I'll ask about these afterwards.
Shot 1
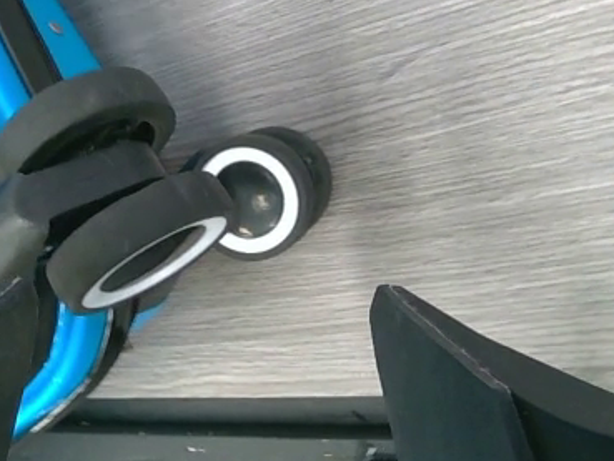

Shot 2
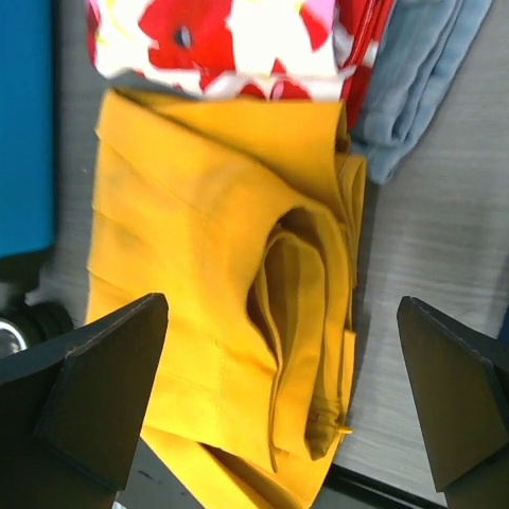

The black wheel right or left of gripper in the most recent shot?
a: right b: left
b
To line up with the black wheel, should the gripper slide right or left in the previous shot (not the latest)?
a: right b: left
b
